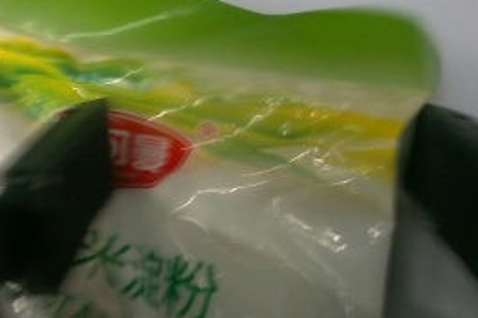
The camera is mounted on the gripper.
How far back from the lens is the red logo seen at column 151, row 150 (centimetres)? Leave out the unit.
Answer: 8.4
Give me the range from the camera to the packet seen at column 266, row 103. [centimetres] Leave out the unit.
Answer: 8.5
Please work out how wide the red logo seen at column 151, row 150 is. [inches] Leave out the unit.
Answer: 0.7
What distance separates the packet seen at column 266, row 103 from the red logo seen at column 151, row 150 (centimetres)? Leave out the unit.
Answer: 2.6
